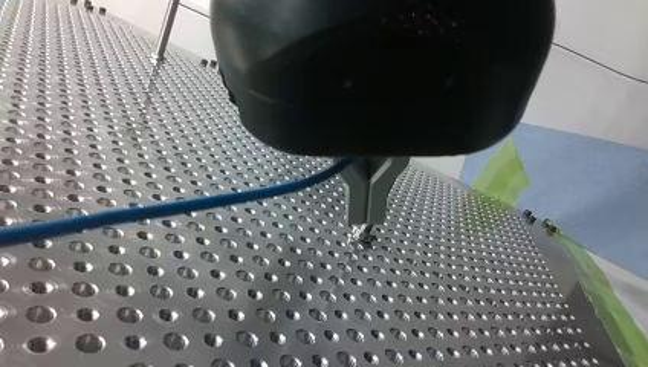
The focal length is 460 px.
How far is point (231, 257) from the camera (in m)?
0.239
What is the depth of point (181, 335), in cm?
17.3
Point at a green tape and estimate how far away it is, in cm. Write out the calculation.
Position in the image: (500, 181)
Opposite edges: (488, 161), (525, 187)
Size in the image = √((525 − 488)² + (187 − 161)²) = 45 px
Physical size ≈ 6.9 cm
Distance from the camera = focal length × physical size / size in the image = 460 × 6.9 / 45 = 70.5 cm
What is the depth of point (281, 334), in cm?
19.7
